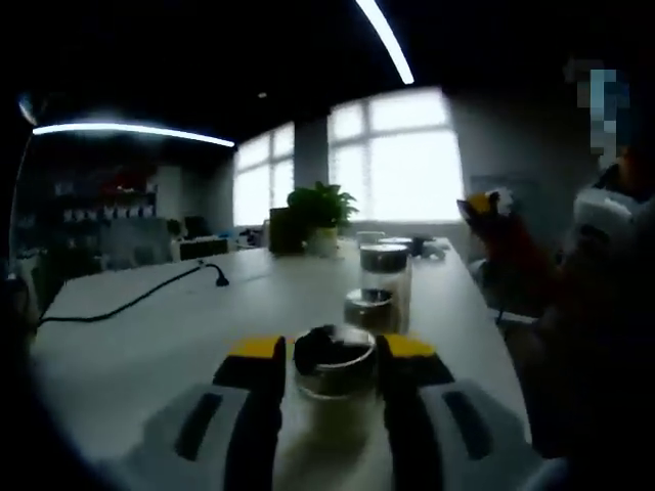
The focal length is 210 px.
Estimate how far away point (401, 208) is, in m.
2.57
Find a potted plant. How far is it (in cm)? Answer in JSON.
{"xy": [321, 209], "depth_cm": 109.0}
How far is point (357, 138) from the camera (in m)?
2.77
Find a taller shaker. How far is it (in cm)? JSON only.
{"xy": [383, 261], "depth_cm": 22.5}
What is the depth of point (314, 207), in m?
1.09
